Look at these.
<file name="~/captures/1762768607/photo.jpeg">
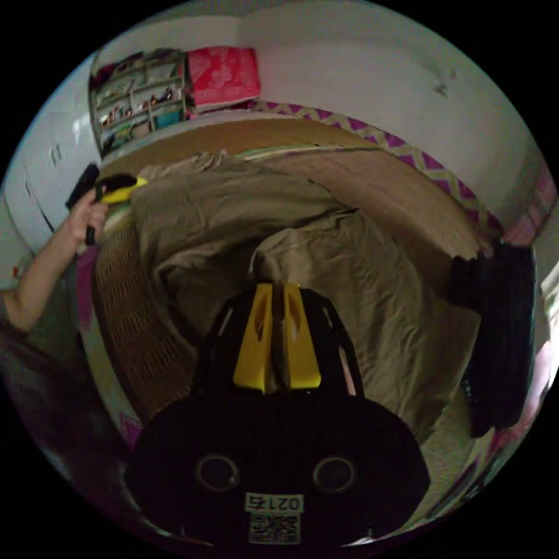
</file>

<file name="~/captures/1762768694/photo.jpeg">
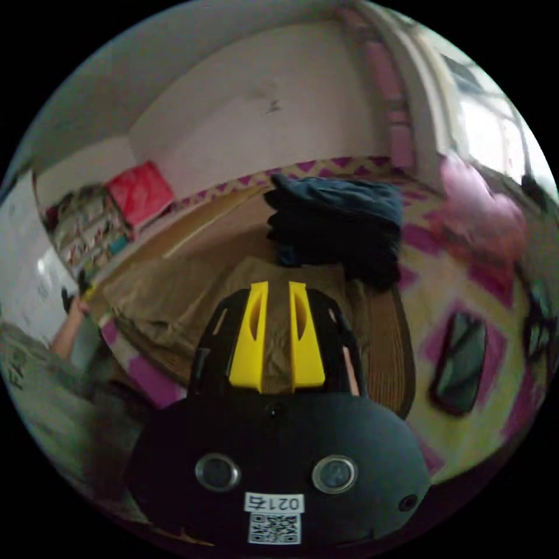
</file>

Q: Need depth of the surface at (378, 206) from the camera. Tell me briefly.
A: Approximately 35.9 centimetres.
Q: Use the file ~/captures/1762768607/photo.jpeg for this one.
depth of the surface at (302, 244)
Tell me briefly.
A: Somewhere near 29.1 centimetres.
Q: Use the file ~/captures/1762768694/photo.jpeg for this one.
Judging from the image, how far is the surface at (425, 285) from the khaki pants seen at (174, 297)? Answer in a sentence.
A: That's roughly 86.1 centimetres.
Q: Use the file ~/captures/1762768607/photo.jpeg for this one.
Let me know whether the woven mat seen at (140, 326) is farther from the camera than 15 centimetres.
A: Yep.
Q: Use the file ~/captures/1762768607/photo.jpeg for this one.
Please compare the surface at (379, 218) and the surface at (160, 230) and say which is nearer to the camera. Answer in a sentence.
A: The surface at (160, 230) is nearer the lens.
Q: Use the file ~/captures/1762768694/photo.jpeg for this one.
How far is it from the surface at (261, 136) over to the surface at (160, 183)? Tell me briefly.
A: Straight line: 241.1 centimetres.
